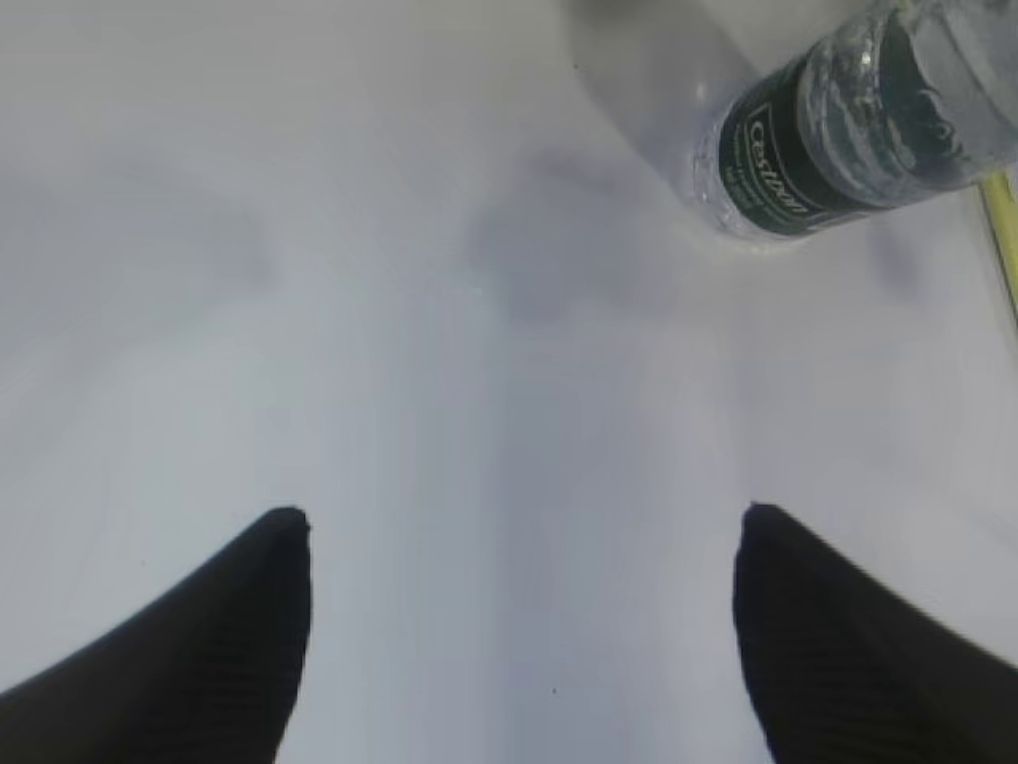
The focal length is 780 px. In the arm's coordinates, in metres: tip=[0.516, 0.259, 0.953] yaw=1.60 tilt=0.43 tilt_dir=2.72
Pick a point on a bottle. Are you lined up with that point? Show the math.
Bottle: at (896, 112)
Going straight down, the gripper lands at: (424, 447)
Error right in the picture ≈ 0.111 m
Error up in the picture ≈ 0.098 m
Picture right, in the arm's axes = (cos(yaw), sin(yaw)) = (cos(1.60), sin(1.60)) = (-0.029, 1.000)
Picture up, in the arm's axes = (-sin(yaw), cos(yaw)) = (-1.000, -0.029)
Move = error right × picture right + error up × picture up = 0.111 × (-0.029, 1.000) + 0.098 × (-1.000, -0.029) = (-0.101, 0.108) m
New position = tip + move = (0.516, 0.259) + (-0.101, 0.108) = (0.415, 0.367) m
Distance to move = √((-0.101)² + 0.108²) = 0.148 m
Lined up (within 0.02 m)? 0.148 ≥ 0.02, so no
